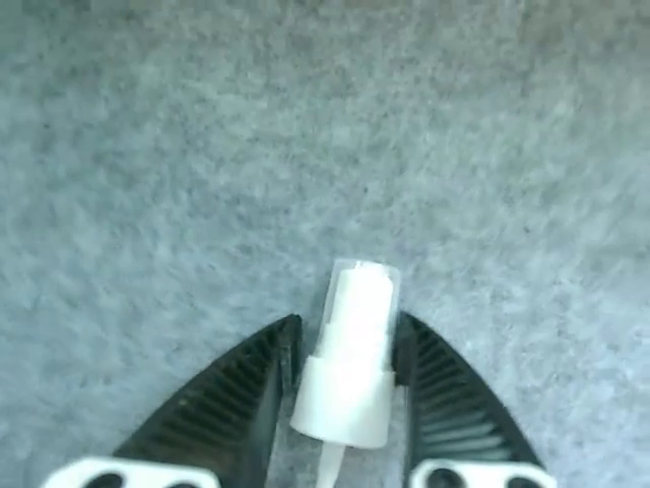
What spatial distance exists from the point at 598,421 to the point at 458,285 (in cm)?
5.1

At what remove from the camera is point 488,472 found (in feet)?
0.243

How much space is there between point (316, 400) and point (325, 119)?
0.071 metres

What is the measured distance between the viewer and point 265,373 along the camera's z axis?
9.9 cm

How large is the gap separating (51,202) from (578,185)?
0.455ft

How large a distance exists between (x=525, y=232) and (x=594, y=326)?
3.1 centimetres

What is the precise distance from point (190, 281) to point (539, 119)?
103mm

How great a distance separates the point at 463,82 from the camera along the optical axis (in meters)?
0.126

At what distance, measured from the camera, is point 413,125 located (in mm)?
124

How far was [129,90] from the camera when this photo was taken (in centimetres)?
12.0

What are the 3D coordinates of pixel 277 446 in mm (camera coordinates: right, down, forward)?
(-15, 50, 114)

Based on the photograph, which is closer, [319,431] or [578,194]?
[319,431]

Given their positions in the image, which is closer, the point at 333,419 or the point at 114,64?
the point at 333,419

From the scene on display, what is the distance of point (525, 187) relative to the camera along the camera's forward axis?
125 mm

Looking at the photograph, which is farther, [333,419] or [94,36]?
[94,36]

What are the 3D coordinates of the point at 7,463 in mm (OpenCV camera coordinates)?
(-80, 53, 109)

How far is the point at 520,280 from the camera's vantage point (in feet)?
0.402

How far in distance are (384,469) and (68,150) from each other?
0.373ft

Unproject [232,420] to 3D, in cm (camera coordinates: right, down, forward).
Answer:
(-2.0, 3.3, 8.7)

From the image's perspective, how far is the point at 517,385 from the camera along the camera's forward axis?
12.0 centimetres

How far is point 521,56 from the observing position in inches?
5.03
